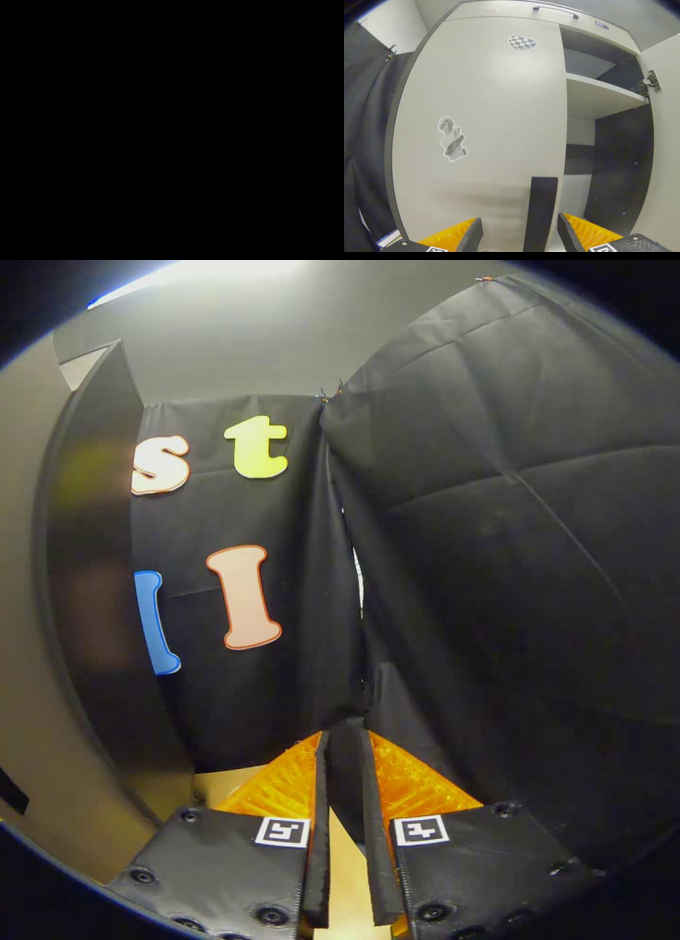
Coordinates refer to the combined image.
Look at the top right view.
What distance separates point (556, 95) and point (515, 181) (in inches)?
5.79

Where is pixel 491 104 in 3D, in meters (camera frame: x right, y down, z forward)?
(-0.027, -0.033, 0.197)

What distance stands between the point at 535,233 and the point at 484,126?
169 mm

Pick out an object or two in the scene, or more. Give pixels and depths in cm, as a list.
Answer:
- figure sticker [451, 138]: 18.4 cm
- pale shelf [597, 95]: 30.4 cm
- shoe cabinet [618, 159]: 35.4 cm
- checkered sticker [523, 41]: 22.3 cm

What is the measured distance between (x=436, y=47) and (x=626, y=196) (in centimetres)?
59.2

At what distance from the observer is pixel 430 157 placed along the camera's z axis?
17.7 cm

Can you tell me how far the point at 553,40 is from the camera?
232mm

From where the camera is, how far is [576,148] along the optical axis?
47.5 cm

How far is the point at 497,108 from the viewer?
7.76 inches

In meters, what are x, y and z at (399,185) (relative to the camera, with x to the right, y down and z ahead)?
(-0.171, 0.093, 0.163)

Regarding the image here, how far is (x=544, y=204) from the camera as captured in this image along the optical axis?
14.1cm

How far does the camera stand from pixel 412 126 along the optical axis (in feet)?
0.60

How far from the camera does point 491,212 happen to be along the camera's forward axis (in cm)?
17.0

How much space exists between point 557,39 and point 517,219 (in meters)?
0.35

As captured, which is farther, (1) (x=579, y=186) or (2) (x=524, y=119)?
(1) (x=579, y=186)

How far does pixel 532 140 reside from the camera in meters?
0.19

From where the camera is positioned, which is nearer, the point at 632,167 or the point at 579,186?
the point at 632,167

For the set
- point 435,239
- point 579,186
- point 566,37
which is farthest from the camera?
point 579,186
